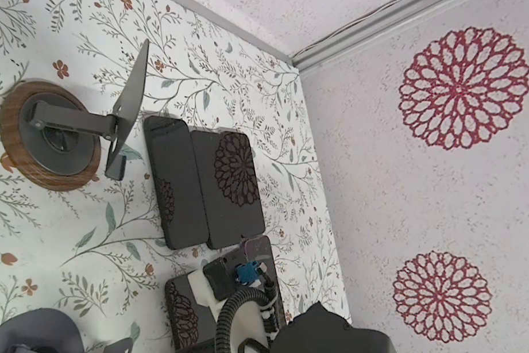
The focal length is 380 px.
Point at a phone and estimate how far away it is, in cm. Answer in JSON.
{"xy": [172, 162], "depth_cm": 45.6}
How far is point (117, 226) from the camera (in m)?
0.39
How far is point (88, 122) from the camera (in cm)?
32.6
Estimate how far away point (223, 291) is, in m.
0.31
